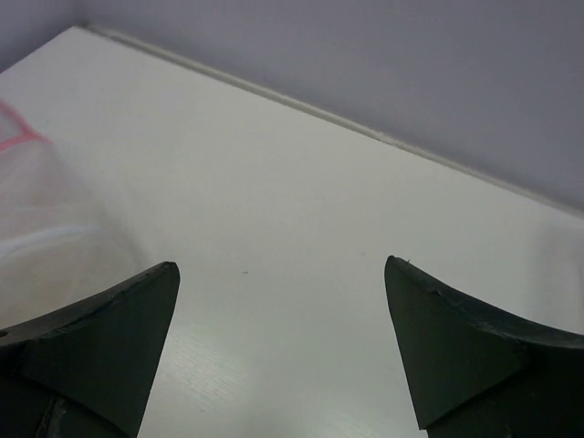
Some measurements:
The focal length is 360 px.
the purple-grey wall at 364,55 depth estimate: 48 cm
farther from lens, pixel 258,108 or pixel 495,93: pixel 258,108
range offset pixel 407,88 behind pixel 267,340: 10 cm
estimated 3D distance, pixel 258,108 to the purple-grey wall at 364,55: 18 cm
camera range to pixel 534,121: 44 cm
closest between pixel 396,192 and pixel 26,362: pixel 26,362
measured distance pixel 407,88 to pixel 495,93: 11 cm
